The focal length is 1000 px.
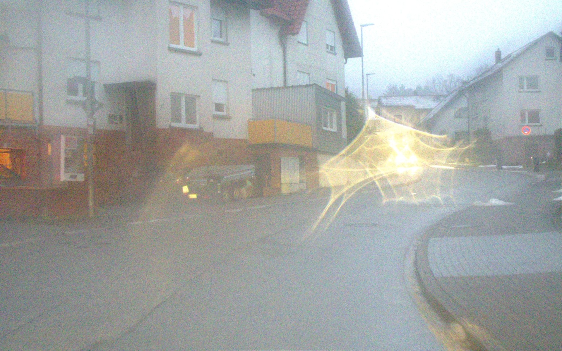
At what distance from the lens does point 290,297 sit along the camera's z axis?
1061 centimetres

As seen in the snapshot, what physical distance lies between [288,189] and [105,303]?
2800 centimetres

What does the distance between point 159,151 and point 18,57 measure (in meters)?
5.34

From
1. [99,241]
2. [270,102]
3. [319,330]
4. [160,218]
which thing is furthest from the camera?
[270,102]

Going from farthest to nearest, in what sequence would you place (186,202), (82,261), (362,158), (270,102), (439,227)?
(362,158)
(270,102)
(186,202)
(439,227)
(82,261)

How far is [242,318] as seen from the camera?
922 cm

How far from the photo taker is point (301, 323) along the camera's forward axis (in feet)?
29.7

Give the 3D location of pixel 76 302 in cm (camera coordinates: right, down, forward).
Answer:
(-206, 132, 1021)

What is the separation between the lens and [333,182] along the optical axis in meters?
43.7

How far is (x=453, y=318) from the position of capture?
9104mm

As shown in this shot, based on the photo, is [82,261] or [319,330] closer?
[319,330]

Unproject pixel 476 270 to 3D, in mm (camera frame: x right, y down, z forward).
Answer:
(2349, 1168, 11949)

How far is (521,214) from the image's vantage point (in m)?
20.5

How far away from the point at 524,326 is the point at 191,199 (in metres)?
21.9

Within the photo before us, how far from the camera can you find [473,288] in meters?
10.7

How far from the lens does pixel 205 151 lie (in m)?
34.4

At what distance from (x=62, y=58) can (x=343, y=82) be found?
27.5m

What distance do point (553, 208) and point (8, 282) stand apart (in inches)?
559

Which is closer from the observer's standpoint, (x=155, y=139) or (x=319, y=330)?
(x=319, y=330)

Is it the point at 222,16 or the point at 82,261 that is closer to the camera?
the point at 82,261

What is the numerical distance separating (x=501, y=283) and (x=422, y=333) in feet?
8.67

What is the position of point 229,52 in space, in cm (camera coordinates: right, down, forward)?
(-189, -452, 3812)

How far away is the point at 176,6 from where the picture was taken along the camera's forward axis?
33.4 m
